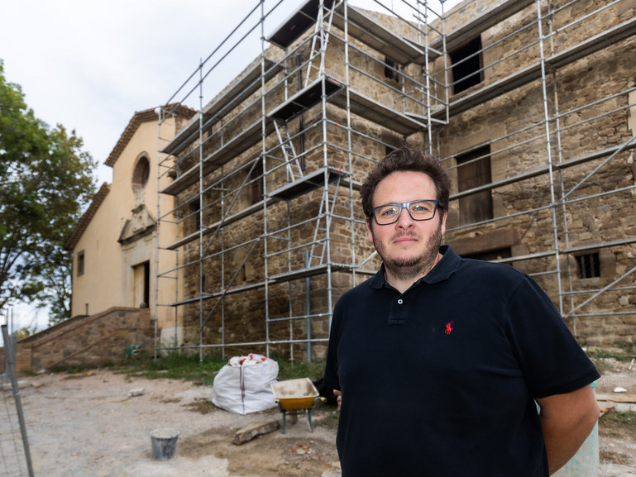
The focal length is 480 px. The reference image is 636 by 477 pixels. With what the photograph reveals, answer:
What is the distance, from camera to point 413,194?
5.55 ft

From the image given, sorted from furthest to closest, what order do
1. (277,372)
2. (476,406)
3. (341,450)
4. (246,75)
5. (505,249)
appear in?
(246,75) → (505,249) → (277,372) → (341,450) → (476,406)

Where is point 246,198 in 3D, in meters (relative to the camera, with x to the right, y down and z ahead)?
(-1.90, -1.06, 12.79)

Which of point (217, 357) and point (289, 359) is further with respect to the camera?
point (217, 357)

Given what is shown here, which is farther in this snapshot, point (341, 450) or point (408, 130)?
point (408, 130)

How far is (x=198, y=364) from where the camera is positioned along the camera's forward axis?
40.3 feet

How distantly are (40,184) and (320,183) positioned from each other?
15117 millimetres

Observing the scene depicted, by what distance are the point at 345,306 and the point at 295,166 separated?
9110mm

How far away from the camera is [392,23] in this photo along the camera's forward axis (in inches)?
457

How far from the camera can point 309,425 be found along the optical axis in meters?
6.03

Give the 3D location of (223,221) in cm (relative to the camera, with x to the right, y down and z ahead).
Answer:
(-243, -43, 1232)

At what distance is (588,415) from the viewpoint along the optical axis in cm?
145

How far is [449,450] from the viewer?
4.38ft

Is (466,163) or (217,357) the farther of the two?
(217,357)

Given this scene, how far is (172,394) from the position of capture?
8.71 meters

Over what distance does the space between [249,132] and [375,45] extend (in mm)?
3484

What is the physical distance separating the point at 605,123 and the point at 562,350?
8.71m

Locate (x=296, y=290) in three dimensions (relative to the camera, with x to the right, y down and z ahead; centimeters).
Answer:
(-47, 113, 1046)

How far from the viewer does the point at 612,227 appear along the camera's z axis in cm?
822

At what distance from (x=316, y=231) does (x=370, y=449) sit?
24.9 ft

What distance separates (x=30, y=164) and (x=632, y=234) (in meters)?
19.0

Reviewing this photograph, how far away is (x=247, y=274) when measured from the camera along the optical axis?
1221 cm

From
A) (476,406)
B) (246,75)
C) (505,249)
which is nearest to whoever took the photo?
(476,406)
